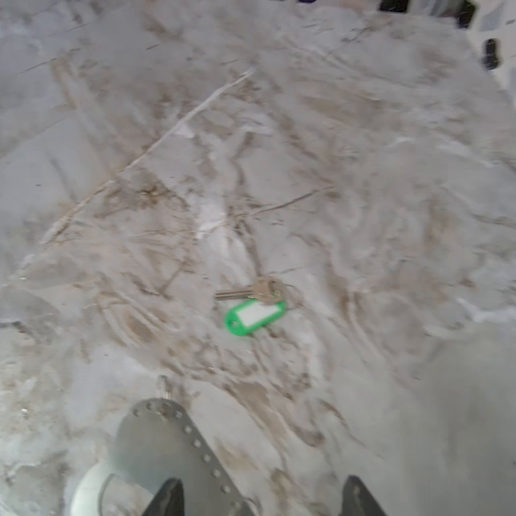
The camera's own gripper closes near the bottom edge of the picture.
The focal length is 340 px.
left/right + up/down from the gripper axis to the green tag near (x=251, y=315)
0.2 inches left; 1.4 inches down
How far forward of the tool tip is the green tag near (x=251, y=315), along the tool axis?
6.3 inches
